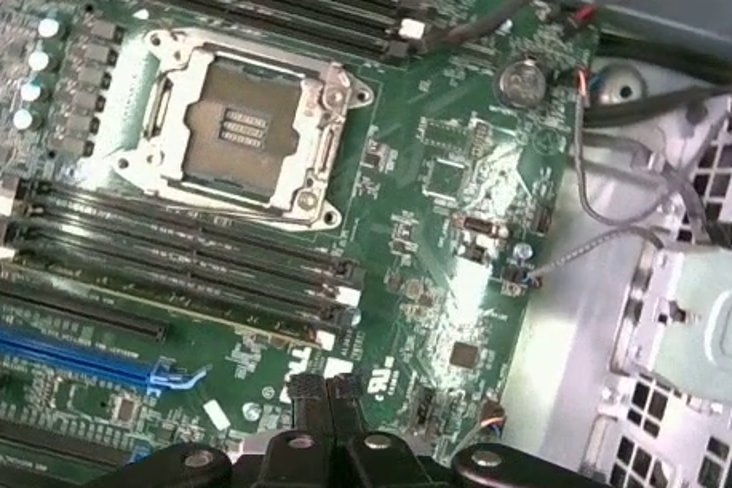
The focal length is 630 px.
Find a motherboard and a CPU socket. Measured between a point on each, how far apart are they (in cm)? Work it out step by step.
Motherboard: pixel (197, 178), depth ≈ 27.7 cm
CPU socket: pixel (243, 122), depth ≈ 27.8 cm
Gap in the image plane ≈ 3.2 cm
Depth gap = 27.8 - 27.7 = 0.1 cm
Distance = sqrt(gap in the image plane^2 + depth gap^2) = sqrt(3.2^2 + 0.1^2) = 3.2 cm
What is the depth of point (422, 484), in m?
0.092
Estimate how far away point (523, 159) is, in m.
0.282
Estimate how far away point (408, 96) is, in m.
0.281
